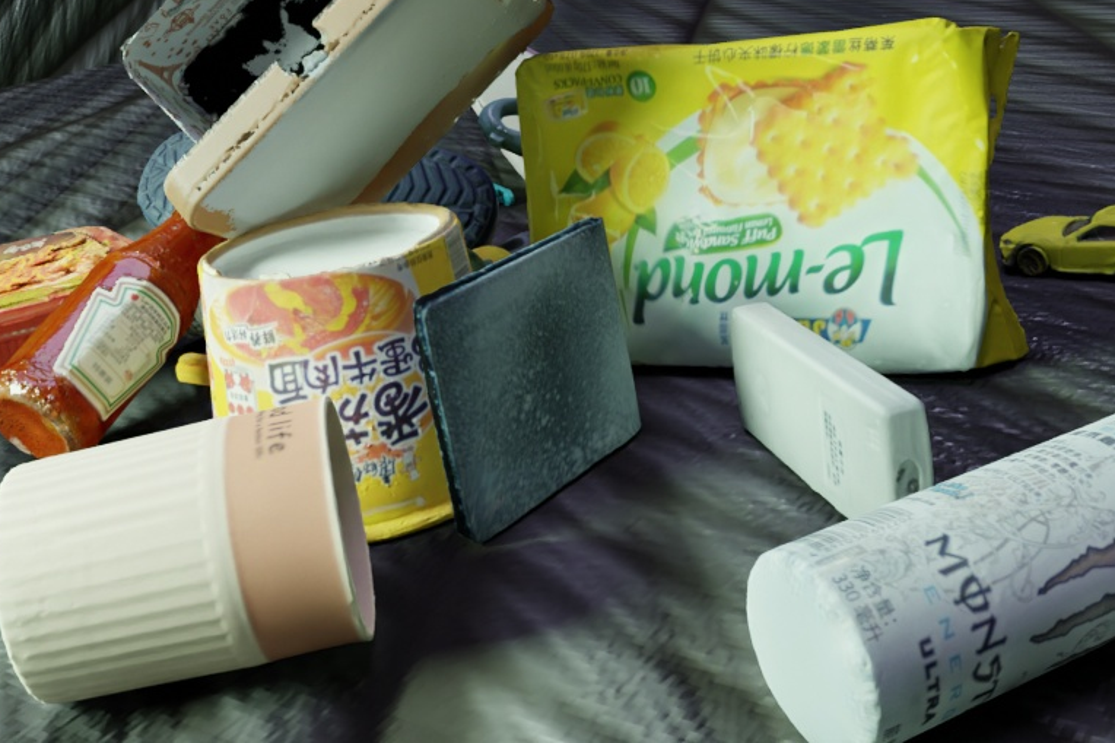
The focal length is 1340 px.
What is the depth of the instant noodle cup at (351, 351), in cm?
56.8
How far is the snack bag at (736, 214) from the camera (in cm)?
64.1
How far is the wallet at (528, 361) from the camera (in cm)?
53.9
